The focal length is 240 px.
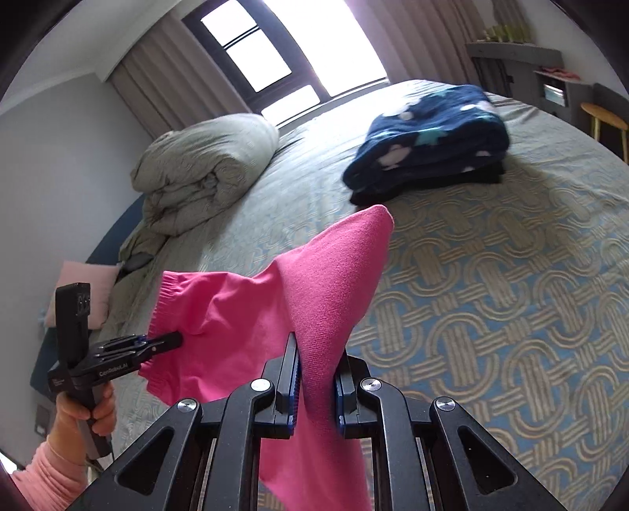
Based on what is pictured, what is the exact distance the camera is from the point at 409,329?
208mm

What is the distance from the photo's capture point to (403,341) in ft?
0.669

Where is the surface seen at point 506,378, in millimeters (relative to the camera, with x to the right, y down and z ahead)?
(148, 80, 133)

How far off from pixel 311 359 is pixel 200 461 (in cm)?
6.0

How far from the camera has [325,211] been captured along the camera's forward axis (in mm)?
403

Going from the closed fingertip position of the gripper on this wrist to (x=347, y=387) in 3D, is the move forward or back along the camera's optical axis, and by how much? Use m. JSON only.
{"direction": "back", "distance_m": 0.047}

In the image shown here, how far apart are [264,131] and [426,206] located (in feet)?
2.869

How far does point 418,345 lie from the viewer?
194 mm

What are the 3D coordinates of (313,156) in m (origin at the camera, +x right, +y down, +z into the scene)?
(-0.008, -0.335, 0.631)

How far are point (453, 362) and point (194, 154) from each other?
0.873 meters

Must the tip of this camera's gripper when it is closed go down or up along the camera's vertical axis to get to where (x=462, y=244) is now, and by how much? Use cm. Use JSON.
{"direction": "up", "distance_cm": 7.0}

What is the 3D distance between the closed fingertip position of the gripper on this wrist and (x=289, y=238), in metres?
0.311

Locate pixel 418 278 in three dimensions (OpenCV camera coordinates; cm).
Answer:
(10.7, 0.4, 23.8)

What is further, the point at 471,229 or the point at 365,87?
the point at 365,87

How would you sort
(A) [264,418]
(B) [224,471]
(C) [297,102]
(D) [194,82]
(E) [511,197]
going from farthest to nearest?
1. (C) [297,102]
2. (D) [194,82]
3. (E) [511,197]
4. (A) [264,418]
5. (B) [224,471]

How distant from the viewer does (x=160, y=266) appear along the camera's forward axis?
0.784m

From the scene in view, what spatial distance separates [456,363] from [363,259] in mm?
134

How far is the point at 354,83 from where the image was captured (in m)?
1.608

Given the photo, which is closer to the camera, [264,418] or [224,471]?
[224,471]

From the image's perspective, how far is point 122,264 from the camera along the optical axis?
0.941 m

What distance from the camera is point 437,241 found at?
252 mm

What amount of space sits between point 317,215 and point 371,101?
0.714m

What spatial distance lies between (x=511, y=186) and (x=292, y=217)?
385 millimetres

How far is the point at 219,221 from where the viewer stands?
72.3 cm

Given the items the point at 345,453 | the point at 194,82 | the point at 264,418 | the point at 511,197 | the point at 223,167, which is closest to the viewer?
the point at 264,418

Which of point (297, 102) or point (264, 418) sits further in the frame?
point (297, 102)

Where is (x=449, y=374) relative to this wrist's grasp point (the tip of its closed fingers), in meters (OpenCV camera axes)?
(0.107, 0.044, 0.034)
